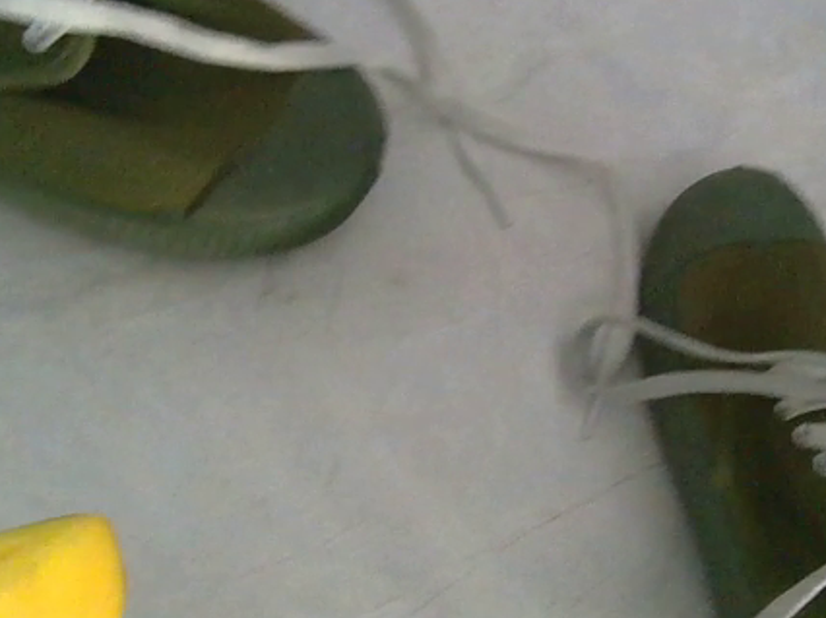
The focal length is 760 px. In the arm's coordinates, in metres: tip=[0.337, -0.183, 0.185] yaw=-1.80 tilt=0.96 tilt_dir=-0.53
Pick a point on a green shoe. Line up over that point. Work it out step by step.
Green shoe: pixel (204, 154)
Spot straight below the gripper: (276, 604)
Gap right in the picture ≈ -0.041 m
Gap up in the picture ≈ 0.124 m
Picture right, in the arm's axes = (cos(yaw), sin(yaw)) = (cos(-1.80), sin(-1.80)) = (-0.227, -0.974)
Picture up, in the arm's axes = (-sin(yaw), cos(yaw)) = (0.974, -0.227)
Move = gap right × picture right + gap up × picture up = -0.041 × (-0.227, -0.974) + 0.124 × (0.974, -0.227) = (0.130, 0.012) m
New position = tip + move = (0.337, -0.183) + (0.130, 0.012) = (0.467, -0.171) m
Length of the move = √(0.130² + 0.012²) = 0.131 m
Already lined up (within 0.02 m)? 0.131 ≥ 0.02, so no
